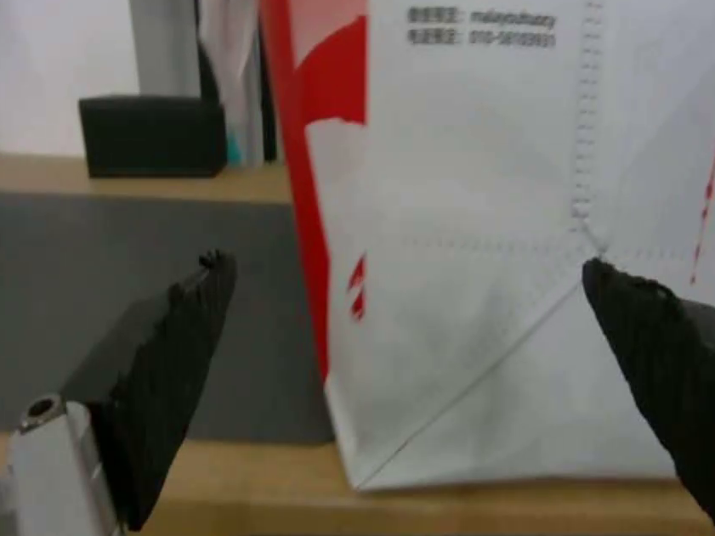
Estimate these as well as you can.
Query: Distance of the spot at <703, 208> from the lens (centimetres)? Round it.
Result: 16 centimetres.
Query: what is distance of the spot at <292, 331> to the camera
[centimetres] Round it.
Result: 30 centimetres.
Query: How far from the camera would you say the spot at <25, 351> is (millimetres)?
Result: 298 millimetres.
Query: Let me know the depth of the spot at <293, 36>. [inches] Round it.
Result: 7 inches.
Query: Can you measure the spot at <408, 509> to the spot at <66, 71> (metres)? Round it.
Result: 0.93 metres.
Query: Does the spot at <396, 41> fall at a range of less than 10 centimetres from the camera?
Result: No.
